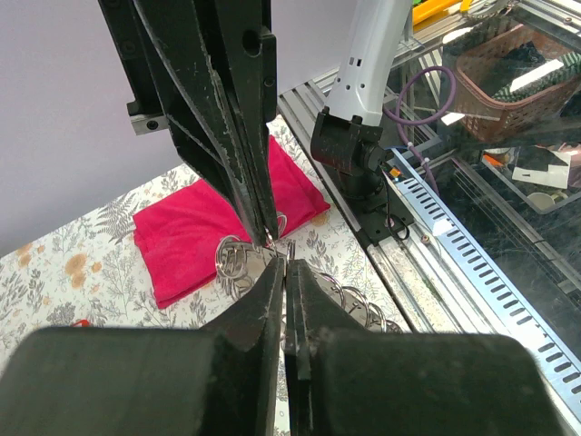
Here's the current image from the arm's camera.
Q1. What's the depth of pixel (346, 78) in this frame? Measure in cm. Answer in a sentence.
A1. Its depth is about 42.4 centimeters.

Q2. What's the depth of pixel (214, 19) in this frame? Measure in cm. Tell me briefly.
A2. Estimated at 13.3 centimeters.

Q3. Quick one: depth of pixel (46, 267)? Measure in cm. Answer in a sentence.
A3. Pixel (46, 267) sits about 68.0 centimeters away.

Q4. Pixel (224, 121) further away than pixel (227, 328)? True or false?
A4. true

Q5. What's the 3D distance pixel (33, 53) to pixel (214, 19)? Measure in cm. Tell me briefly.
A5. ~58.9 centimeters

Q6. Camera distance of pixel (386, 200)? Measure in cm. Answer in a sentence.
A6. I'd estimate 52.4 centimeters.

Q7. Say the depth of pixel (33, 53). Measure in cm. Tell me briefly.
A7. 54.6 centimeters from the camera.

